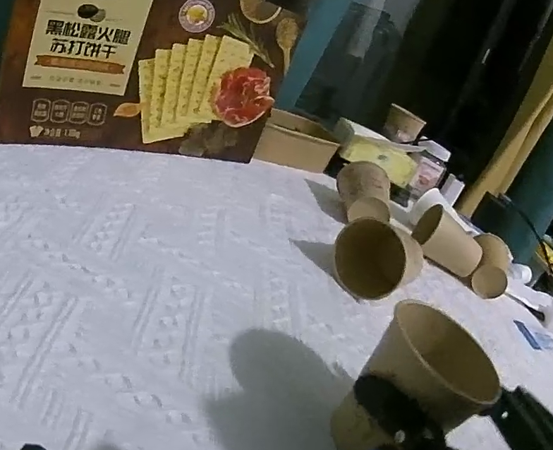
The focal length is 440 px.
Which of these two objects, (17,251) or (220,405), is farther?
(17,251)

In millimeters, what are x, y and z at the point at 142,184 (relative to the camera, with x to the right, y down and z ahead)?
(-128, -43, 409)

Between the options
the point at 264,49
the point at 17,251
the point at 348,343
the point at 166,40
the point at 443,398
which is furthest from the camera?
the point at 264,49

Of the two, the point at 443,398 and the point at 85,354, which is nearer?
the point at 443,398

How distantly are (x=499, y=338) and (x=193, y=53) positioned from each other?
479mm

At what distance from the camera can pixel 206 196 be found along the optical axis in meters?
0.441

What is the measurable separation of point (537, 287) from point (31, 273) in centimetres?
145.1

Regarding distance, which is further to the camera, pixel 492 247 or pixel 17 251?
pixel 492 247

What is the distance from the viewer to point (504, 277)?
1.728ft

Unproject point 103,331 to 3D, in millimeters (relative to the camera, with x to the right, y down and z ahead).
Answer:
(-98, 58, 226)

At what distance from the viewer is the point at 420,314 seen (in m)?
0.236

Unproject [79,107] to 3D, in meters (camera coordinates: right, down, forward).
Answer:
(-0.198, -0.132, 0.412)

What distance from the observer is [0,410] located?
15.3 cm

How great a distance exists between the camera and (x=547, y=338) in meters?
0.555

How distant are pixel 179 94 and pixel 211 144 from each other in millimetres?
85

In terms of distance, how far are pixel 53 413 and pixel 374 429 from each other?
16.4cm

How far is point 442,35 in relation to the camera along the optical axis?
1.253 metres

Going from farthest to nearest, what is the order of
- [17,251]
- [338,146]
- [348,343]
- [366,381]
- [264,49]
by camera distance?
[338,146]
[264,49]
[348,343]
[17,251]
[366,381]

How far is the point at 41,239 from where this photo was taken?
0.273m

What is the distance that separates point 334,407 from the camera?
0.837 feet

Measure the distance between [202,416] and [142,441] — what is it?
0.124 feet

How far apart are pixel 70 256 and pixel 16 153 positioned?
0.179m

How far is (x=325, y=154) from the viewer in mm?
665
